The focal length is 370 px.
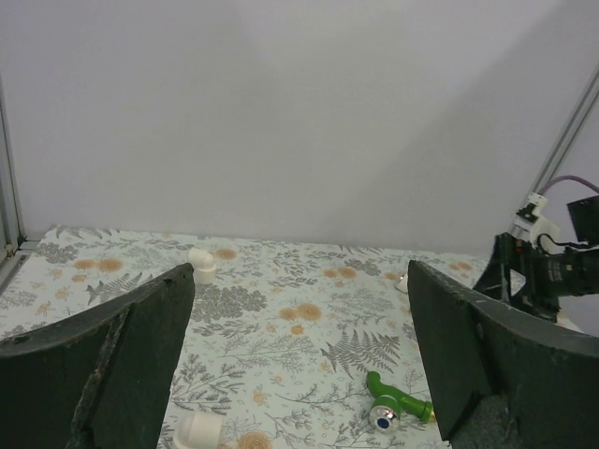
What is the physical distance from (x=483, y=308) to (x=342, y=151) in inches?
28.06

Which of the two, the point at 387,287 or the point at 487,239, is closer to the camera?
the point at 387,287

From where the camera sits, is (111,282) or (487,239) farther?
(487,239)

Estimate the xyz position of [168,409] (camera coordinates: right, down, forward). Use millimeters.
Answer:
(-166, 223, 441)

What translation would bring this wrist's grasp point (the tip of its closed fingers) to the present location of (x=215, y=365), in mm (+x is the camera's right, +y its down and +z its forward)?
(-123, 176, 363)

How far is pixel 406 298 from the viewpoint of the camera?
0.760 meters

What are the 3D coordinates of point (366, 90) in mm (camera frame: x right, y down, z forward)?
(123, -271, 732)

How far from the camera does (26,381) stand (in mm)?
61

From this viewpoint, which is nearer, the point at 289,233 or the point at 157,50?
the point at 157,50

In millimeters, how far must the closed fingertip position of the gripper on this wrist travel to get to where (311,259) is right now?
666

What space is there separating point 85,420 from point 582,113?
1.117 m

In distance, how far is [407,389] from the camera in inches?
21.56

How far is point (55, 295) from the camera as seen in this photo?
0.559 meters

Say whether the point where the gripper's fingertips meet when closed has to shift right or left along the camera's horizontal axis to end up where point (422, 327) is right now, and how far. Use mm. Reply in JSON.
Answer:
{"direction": "right", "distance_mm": 44}

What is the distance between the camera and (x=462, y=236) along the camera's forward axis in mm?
998

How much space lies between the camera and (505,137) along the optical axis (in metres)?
0.871

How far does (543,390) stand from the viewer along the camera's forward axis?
0.065 m

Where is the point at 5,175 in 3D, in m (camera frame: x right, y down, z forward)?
(-0.518, -0.087, 0.627)

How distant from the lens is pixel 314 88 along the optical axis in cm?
70.6

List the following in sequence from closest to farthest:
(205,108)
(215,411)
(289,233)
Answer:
(215,411) → (205,108) → (289,233)

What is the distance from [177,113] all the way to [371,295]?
1.670 feet

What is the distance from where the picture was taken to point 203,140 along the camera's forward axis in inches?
27.68

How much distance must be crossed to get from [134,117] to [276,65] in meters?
0.273

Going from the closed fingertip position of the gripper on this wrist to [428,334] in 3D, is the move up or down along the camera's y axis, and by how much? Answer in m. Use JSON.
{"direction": "down", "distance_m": 0.017}

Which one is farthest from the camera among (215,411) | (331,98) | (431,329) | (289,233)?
(289,233)

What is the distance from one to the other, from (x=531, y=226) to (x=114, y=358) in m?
0.576

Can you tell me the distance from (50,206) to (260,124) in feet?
1.415
